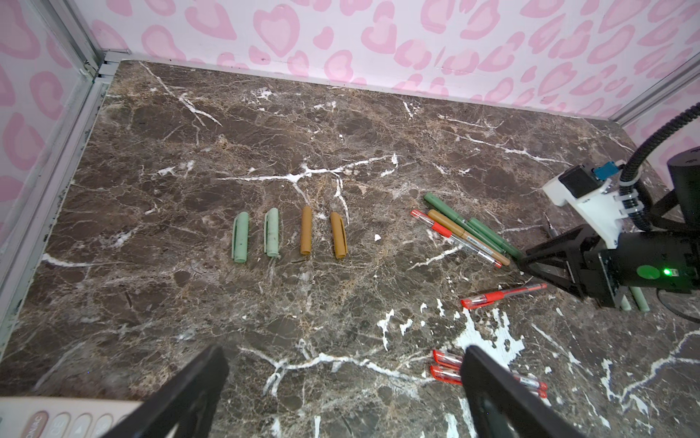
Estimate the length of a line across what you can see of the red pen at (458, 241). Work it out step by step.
Actual size ≈ 15.2 cm
Endpoints: (411, 211), (499, 267)
Size in pixels = √((499 − 411)² + (267 − 211)²) = 104 px
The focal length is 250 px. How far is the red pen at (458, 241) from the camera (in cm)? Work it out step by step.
Distance = focal length × actual size / size in pixels = 250 × 15.2 / 104 = 36.5 cm
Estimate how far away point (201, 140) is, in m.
0.346
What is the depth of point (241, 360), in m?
0.248
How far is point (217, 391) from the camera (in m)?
0.089
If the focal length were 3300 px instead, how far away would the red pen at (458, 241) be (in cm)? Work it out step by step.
Distance = focal length × actual size / size in pixels = 3300 × 15.2 / 104 = 482.3 cm
